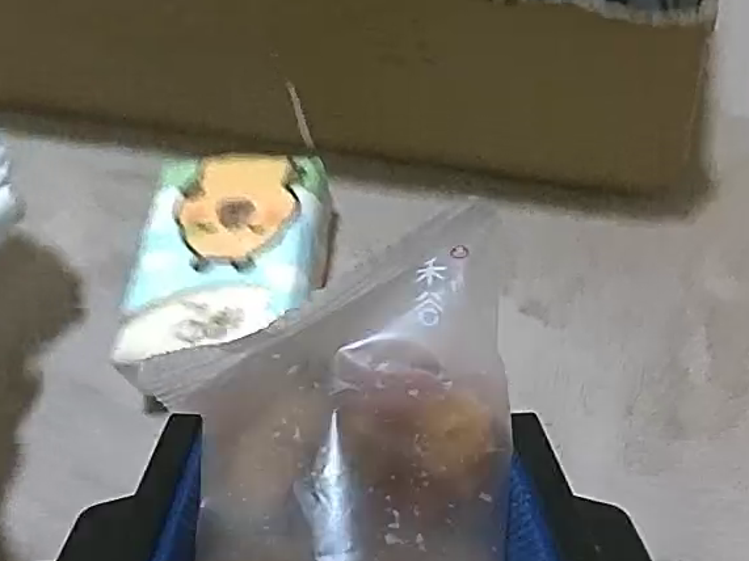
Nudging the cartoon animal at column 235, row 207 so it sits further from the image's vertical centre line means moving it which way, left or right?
left
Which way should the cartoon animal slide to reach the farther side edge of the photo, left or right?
right
